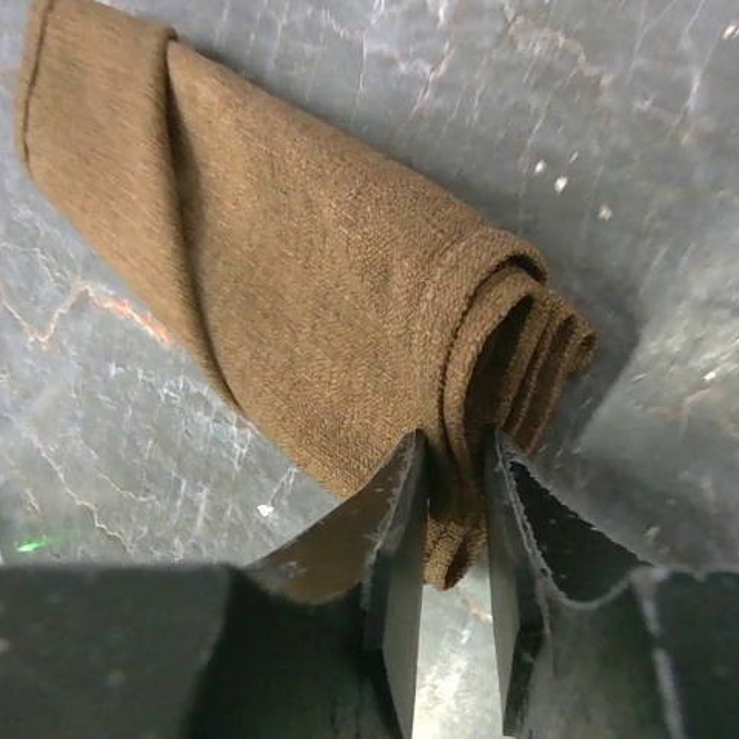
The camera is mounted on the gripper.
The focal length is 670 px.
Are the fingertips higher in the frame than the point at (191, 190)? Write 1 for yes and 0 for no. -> 0
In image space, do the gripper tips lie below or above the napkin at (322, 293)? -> below
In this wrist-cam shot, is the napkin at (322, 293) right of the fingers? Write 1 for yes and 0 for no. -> 0
